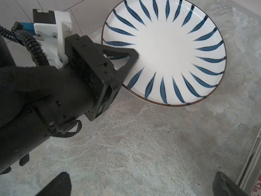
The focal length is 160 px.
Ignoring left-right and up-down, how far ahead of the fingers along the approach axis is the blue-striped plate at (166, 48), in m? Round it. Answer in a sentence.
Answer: Only counting the approach direction, the blue-striped plate at (166, 48) is forward of the fingertip plane by 0.22 m.
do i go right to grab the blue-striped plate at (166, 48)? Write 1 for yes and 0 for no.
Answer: 1
